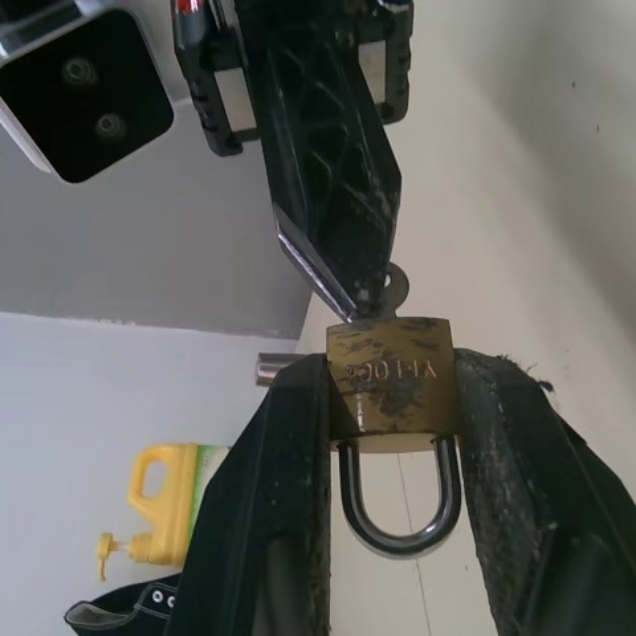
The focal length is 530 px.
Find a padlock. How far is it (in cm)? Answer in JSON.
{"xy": [392, 367], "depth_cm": 9.2}
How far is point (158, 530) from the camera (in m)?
0.589
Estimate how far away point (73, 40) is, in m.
0.132
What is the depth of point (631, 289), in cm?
17.7
